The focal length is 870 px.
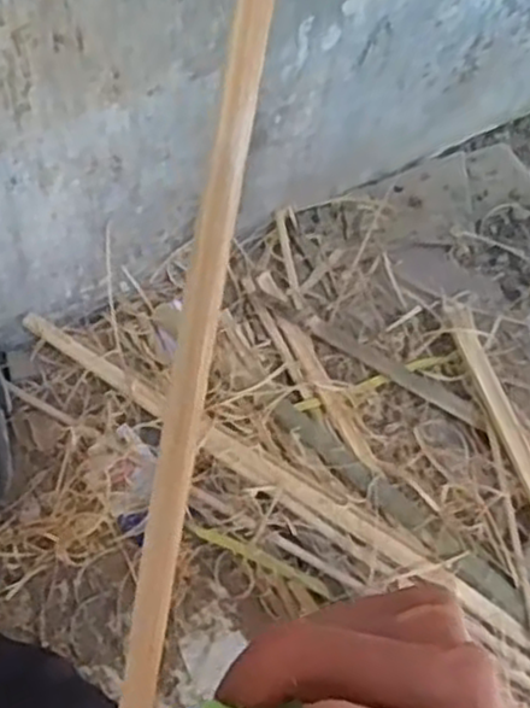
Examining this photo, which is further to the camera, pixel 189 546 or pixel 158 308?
pixel 158 308

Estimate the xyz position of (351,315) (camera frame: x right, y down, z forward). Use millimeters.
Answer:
(116, -51, 1249)

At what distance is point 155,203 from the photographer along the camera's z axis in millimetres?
1121

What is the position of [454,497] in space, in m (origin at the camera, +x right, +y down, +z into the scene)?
(0.228, 0.179, 1.097)

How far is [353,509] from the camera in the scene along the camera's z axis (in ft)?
3.425

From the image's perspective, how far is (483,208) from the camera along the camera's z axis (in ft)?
4.597

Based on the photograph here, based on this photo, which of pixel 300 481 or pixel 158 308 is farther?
pixel 158 308

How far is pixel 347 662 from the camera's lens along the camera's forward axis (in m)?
0.247

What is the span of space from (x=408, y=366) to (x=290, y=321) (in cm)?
17.2

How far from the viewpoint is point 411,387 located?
3.897 ft

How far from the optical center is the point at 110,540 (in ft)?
3.337

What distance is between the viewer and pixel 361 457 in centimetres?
110.1

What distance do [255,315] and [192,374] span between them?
1001 mm

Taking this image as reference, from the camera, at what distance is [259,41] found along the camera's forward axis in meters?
0.219

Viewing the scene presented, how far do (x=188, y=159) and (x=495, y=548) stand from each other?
1.940 ft

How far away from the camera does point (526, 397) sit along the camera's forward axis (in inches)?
47.57

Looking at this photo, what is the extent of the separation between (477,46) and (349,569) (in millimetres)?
783

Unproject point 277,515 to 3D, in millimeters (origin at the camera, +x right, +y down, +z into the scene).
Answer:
(12, 193, 1030)

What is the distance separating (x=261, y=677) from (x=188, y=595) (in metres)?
0.783

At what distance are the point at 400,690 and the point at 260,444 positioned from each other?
837 mm
